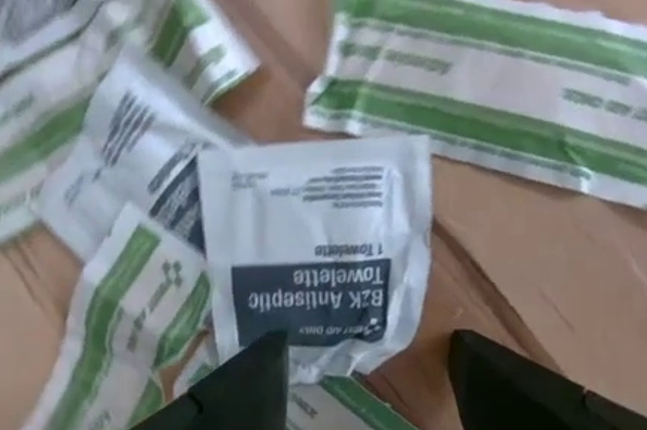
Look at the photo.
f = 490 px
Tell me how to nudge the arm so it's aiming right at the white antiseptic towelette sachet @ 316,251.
0.5 inches to the left, 0.9 inches up.
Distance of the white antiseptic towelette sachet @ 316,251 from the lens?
4.1 inches.
